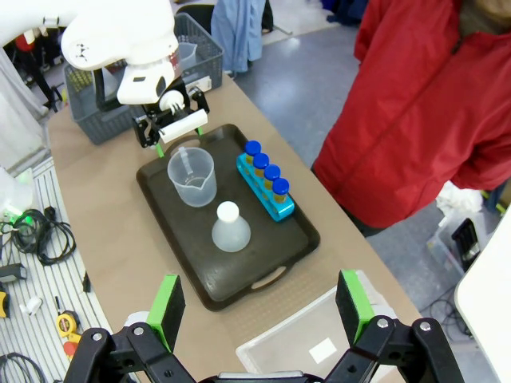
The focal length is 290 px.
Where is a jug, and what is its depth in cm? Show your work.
Position in the image: (192, 175)
Opposite edges: (192, 147), (192, 206)
Apparent size = 206 - 147 = 59 px
Real size: about 12.9 cm
Depth = focal length * real size / apparent size = 290 * 12.9 / 59 = 63.4 cm
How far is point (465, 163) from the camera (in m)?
0.517
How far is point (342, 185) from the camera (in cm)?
78.6
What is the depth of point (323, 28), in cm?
250.9
